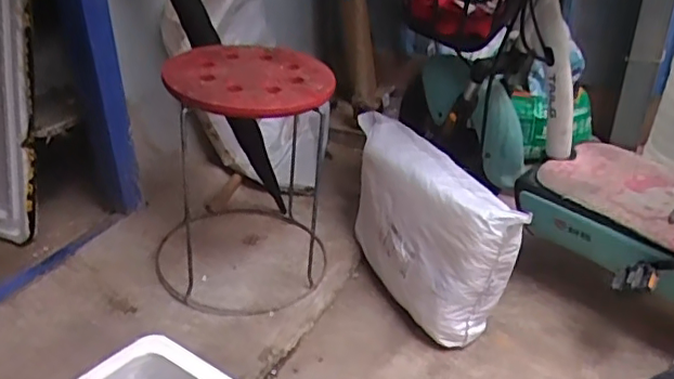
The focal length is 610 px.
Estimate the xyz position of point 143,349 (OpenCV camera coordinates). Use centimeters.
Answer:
(-24.5, 20.3, 76.9)

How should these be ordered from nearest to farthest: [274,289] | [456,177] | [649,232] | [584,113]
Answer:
1. [649,232]
2. [456,177]
3. [274,289]
4. [584,113]

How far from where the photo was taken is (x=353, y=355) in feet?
3.810

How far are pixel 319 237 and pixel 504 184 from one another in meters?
0.471

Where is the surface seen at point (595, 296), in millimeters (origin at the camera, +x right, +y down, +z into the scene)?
(559, 231, 1313)

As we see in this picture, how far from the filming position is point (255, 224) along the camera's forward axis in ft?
4.944

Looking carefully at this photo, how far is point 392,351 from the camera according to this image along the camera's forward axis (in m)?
1.176

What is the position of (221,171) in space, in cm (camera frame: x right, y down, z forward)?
(-31.8, -4.9, 167.0)

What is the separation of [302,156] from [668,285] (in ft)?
3.434

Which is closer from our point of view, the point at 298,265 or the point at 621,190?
the point at 621,190

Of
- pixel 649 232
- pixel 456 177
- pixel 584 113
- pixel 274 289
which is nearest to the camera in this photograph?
pixel 649 232

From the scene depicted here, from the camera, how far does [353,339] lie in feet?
3.978

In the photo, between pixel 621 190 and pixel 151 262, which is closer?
pixel 621 190

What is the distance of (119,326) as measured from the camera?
1.166 meters

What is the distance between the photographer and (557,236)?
1243 mm

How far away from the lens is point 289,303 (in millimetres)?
1243

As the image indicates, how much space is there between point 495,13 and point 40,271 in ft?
3.533

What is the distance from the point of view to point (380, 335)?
122.5cm

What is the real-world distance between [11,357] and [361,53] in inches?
53.59

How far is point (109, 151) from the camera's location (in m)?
1.388

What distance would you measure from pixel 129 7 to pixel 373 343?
0.880 m

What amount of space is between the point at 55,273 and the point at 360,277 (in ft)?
2.122

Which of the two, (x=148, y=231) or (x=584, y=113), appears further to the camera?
(x=584, y=113)
